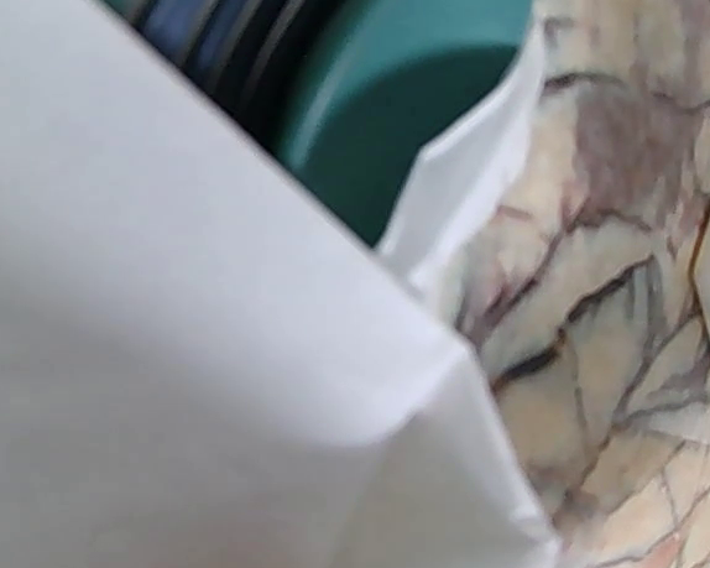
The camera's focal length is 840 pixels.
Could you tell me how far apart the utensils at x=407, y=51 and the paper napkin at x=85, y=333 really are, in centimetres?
That's roughly 3.8 centimetres.
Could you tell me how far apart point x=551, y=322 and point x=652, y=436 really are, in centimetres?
That's roughly 10.4 centimetres.
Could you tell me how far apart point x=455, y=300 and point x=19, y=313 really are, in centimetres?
That's roughly 7.9 centimetres.
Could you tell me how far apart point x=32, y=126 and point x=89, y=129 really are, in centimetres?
That's roughly 0.4 centimetres.
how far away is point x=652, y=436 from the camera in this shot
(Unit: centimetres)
The depth is 23.4 centimetres.
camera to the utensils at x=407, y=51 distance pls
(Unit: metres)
I'd estimate 0.074 metres.
